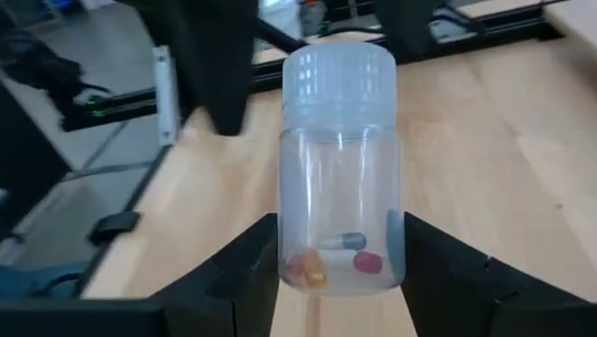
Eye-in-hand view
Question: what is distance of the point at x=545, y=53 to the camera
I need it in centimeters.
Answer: 44 centimeters.

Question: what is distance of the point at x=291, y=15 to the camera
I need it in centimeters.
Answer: 220 centimeters.

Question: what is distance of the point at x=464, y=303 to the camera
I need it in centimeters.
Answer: 7 centimeters.

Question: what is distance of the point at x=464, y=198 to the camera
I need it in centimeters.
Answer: 31 centimeters.

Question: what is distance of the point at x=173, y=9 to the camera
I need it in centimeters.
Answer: 13 centimeters.

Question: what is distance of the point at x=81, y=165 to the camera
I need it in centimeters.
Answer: 237 centimeters.

